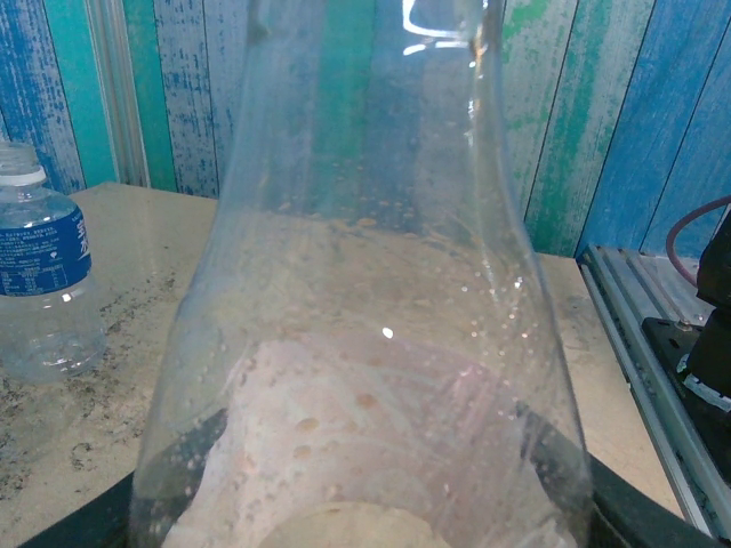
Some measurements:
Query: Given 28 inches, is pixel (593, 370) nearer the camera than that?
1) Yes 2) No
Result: 1) Yes
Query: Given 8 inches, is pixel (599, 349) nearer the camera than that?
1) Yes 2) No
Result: 2) No
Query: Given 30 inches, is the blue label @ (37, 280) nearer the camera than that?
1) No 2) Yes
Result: 2) Yes
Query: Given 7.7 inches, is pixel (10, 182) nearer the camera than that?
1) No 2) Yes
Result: 1) No
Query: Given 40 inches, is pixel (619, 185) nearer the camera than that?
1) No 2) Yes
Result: 2) Yes
